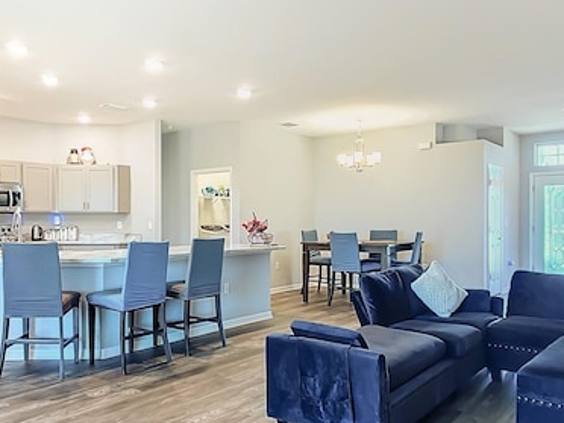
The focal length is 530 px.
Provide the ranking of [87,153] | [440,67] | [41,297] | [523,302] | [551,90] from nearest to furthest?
[41,297] → [523,302] → [440,67] → [551,90] → [87,153]

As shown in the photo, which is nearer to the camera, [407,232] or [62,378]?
[62,378]

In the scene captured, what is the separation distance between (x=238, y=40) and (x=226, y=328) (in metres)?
3.02

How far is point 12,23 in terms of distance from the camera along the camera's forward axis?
375cm

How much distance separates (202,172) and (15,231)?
340cm

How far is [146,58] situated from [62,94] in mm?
1829

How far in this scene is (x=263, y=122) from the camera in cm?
829

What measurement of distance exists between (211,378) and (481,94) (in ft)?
15.9

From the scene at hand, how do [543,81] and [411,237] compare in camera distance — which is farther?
[411,237]

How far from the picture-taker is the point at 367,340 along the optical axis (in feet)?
11.0

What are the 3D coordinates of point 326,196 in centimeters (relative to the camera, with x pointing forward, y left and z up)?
(980, -76, 27)

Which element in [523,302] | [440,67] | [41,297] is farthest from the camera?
[440,67]

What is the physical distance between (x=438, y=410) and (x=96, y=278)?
286cm

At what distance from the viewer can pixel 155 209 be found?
7916mm

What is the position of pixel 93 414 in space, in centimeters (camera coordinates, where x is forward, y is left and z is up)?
(317, 118, -127)

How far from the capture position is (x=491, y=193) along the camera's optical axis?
8.86 m

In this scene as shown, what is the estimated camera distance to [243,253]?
19.4ft

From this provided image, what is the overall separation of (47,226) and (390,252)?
16.8 ft

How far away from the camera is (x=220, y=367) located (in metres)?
4.34

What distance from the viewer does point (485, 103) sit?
291 inches

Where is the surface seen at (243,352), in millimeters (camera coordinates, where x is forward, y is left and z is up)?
(4839, 364, -1288)

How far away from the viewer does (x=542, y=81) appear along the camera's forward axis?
626 centimetres
